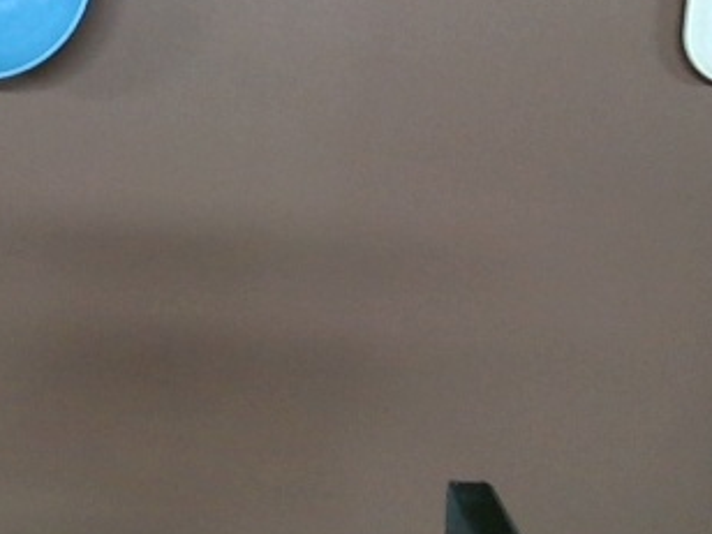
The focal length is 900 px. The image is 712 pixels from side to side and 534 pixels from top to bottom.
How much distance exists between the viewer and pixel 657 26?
585 mm

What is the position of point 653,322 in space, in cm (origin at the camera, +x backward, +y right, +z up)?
(-63.6, 19.6, -3.5)

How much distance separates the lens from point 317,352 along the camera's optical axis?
1.998 feet

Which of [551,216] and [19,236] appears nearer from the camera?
[19,236]

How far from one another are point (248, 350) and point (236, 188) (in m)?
0.11

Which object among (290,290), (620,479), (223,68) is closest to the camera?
(223,68)

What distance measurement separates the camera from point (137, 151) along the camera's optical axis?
1.834 ft

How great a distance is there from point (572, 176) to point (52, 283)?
34.7cm

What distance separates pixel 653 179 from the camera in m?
0.61

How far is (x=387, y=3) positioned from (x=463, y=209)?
5.61 inches

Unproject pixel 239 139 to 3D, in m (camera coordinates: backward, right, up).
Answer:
(-0.566, -0.075, 0.082)

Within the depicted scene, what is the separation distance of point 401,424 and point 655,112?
0.27 m

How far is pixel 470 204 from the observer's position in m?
0.60

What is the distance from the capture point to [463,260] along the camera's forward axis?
23.89 inches

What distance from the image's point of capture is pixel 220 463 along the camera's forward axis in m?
0.62

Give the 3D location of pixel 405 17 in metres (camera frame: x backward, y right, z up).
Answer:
(-0.561, 0.031, 0.158)

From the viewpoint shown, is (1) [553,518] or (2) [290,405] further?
(1) [553,518]

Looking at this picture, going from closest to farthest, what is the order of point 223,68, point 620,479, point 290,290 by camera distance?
point 223,68 < point 290,290 < point 620,479

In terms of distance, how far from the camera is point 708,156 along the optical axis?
0.61 m

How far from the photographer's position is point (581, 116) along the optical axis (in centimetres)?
59.3

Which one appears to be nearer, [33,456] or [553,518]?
[33,456]

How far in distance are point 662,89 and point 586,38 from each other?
61 millimetres
